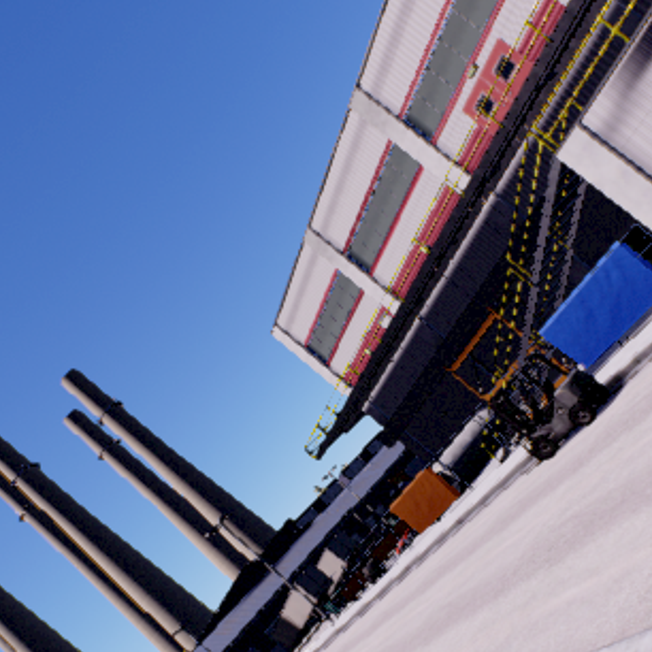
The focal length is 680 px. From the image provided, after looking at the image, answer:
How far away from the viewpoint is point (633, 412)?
13.5 metres

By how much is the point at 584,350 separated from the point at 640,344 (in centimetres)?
361

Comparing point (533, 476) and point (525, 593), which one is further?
point (533, 476)

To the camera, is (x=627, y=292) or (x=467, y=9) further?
(x=467, y=9)

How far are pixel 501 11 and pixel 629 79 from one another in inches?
423

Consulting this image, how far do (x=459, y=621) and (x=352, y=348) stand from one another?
2822 cm

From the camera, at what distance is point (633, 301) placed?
19.7 meters

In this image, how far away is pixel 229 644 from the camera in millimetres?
63711

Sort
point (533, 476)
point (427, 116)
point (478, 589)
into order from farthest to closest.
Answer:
point (427, 116) → point (533, 476) → point (478, 589)

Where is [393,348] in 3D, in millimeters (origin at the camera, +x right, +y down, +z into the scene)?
(3761, 1504, 37753)

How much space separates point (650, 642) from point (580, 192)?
64.7ft

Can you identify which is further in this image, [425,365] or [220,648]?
[220,648]

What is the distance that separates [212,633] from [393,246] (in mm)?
52880

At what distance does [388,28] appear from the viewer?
1182 inches

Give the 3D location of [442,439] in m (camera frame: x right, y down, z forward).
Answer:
(6.94, 6.93, 39.57)

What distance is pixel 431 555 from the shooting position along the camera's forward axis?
25385 millimetres

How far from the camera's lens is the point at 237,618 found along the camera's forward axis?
68.5m

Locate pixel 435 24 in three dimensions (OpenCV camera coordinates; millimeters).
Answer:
(4287, -11049, 28725)

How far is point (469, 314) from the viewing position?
32.3 metres

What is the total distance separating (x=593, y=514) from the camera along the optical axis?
1027 centimetres

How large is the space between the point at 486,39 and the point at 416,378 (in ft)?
56.3

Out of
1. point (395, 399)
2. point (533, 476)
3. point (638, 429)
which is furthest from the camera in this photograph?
point (395, 399)

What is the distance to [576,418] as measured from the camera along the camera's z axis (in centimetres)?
1685
